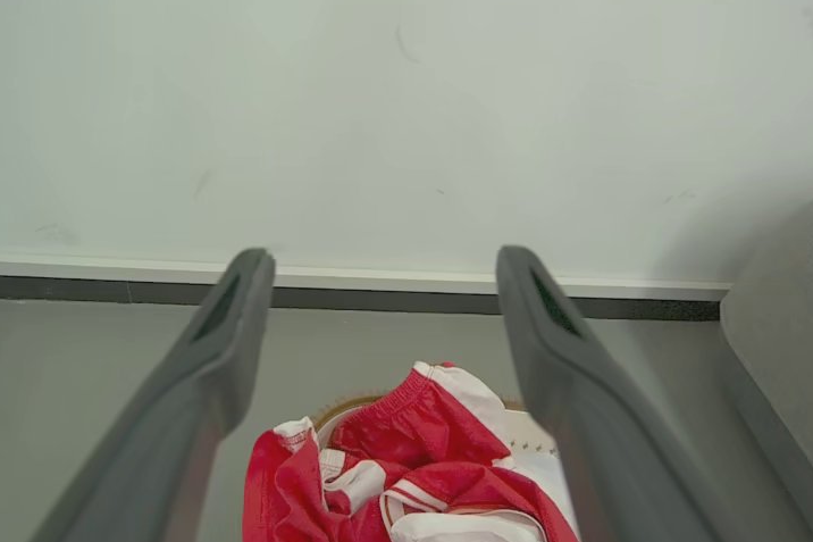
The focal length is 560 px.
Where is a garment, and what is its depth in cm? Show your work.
Pixel: (394, 517)
Edge pixels: (246, 483), (537, 483)
Size in the image = 537 - 246 = 291 px
True size ~ 22.5 cm
Distance = focal length * true size / size in the image = 560 * 22.5 / 291 = 43.3 cm
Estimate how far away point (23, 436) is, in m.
0.578
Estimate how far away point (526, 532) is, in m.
0.399
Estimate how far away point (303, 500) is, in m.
0.372
